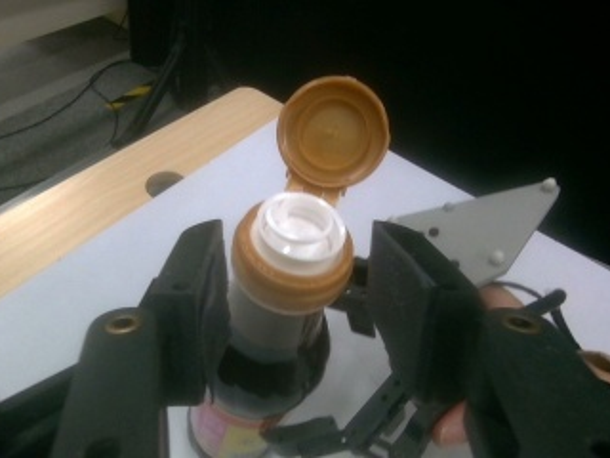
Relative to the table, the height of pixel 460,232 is 0.229 m.
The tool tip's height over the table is 0.269 m.
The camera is 0.359 m above the table.
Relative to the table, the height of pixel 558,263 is 0.026 m.
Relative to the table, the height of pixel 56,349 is 0.021 m.
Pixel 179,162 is 0.000 m above the table.
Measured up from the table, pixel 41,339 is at 0.021 m.
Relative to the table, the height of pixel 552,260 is 0.026 m.
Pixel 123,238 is 0.022 m above the table.
